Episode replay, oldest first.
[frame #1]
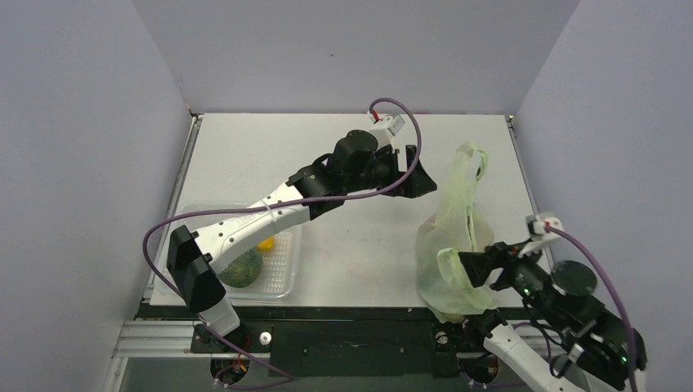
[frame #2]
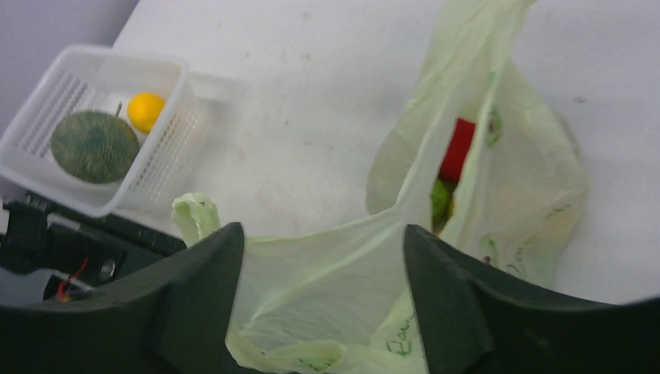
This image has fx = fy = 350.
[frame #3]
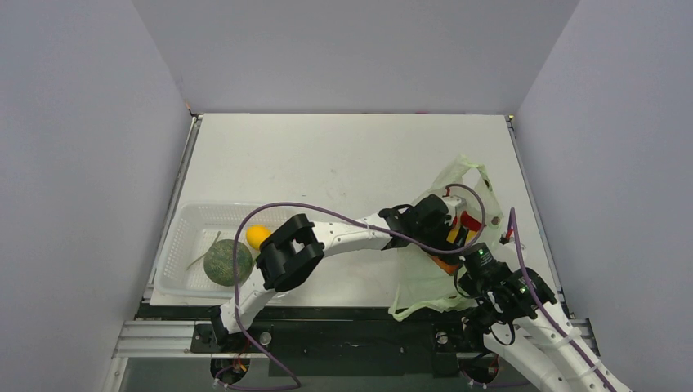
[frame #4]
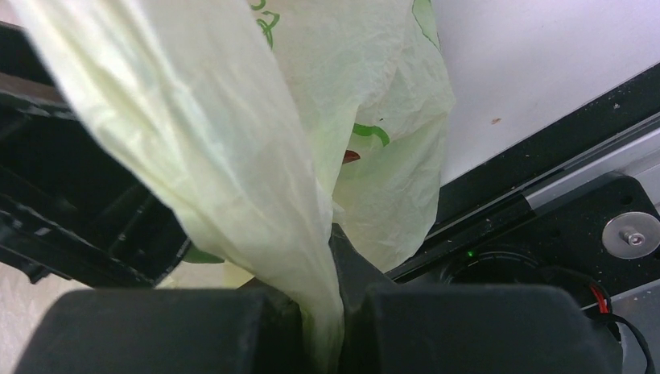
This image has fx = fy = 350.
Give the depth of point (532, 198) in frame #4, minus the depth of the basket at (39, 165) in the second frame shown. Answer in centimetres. -42.7 cm
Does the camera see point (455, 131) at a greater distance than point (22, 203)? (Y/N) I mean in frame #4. Y
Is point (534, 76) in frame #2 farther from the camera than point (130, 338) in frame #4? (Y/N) Y
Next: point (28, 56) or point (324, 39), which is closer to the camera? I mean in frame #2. point (324, 39)
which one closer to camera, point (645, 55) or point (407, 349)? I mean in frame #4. point (407, 349)
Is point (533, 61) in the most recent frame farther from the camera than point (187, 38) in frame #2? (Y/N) N
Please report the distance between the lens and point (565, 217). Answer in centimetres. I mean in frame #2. about 36.6 cm
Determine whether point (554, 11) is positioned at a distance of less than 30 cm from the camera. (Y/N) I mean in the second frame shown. N
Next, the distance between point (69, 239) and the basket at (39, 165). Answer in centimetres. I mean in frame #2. about 19.4 cm
